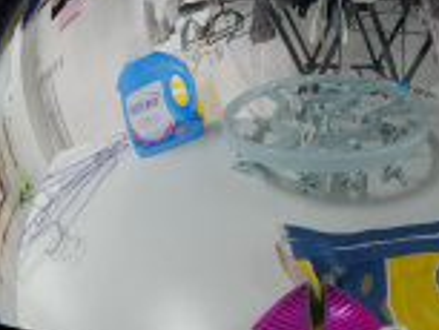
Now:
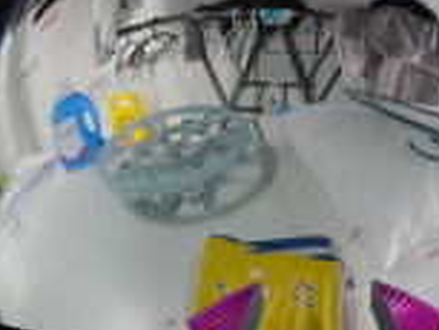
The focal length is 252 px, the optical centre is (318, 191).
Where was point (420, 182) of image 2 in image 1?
out of view
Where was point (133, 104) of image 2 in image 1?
hidden
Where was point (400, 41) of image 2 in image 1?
out of view
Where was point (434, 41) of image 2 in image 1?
out of view
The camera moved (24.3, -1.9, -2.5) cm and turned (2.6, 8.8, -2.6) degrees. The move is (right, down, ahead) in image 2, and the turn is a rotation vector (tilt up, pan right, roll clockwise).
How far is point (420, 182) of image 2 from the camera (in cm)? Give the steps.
Match in image 1: out of view, so can't triangulate
Depth by eye ≈ 28.7 cm
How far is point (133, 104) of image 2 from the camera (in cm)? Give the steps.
Match in image 1: hidden, so can't triangulate
Depth by eye ≈ 113.3 cm
